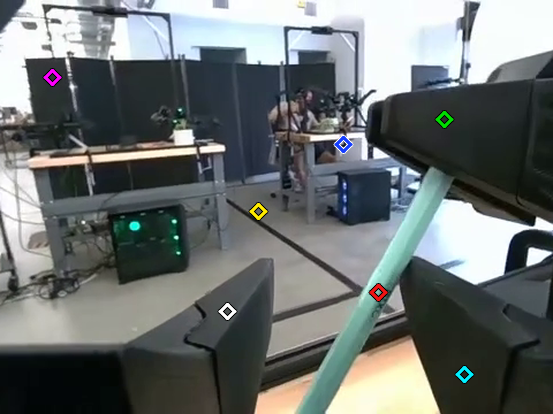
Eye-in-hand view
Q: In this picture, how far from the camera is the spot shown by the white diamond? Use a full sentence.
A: Along the camera's viewing axis, the spot shown by the white diamond is 7.2 centimetres out.
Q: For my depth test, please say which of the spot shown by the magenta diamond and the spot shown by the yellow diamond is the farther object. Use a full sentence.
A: As for the spot shown by the magenta diamond and the spot shown by the yellow diamond, the farther away is the spot shown by the yellow diamond.
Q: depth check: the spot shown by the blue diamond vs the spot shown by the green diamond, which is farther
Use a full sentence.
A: Comparing the spot shown by the green diamond and the spot shown by the blue diamond, the more distant object is the spot shown by the blue diamond.
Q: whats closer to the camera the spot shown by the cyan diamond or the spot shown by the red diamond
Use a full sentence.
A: Of the spot shown by the red diamond and the spot shown by the cyan diamond, the one nearer the lens is the spot shown by the cyan diamond.
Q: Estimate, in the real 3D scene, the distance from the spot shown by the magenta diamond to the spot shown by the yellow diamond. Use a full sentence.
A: The 3D distance between the spot shown by the magenta diamond and the spot shown by the yellow diamond comes to 215.2 centimetres.
